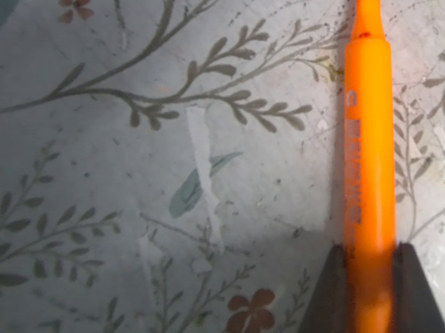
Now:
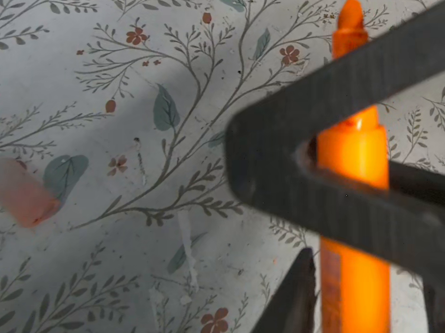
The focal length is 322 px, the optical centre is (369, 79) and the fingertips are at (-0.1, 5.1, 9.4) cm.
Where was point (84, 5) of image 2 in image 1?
out of view
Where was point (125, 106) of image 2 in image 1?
out of view
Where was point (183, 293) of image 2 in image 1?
[198, 254]
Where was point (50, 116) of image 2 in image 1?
out of view
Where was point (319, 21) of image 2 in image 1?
out of view
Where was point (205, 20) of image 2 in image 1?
out of view
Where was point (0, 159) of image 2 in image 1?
out of view
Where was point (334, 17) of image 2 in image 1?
out of view
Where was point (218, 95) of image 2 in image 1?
out of view
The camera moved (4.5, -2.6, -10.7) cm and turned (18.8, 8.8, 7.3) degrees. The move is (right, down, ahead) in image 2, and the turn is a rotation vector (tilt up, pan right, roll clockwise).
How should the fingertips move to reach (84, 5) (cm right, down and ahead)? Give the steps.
Match in image 1: out of view, so can't triangulate
Estimated depth: about 22.9 cm
Right of the camera: about -20.4 cm
Down from the camera: about -5.0 cm
From the fingertips = (right, down, depth) - fingertips = (-20.4, -5.0, 22.9) - (-0.1, 5.1, 9.4) = (-20.3, -10.1, 13.5) cm
Between the fingers? no
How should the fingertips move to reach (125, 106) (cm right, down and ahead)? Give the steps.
Match in image 1: out of view, so can't triangulate
Estimated depth: about 20.6 cm
Right of the camera: about -15.7 cm
Down from the camera: about 1.6 cm
From the fingertips = (right, down, depth) - fingertips = (-15.7, 1.6, 20.6) - (-0.1, 5.1, 9.4) = (-15.6, -3.5, 11.2) cm
Between the fingers? no
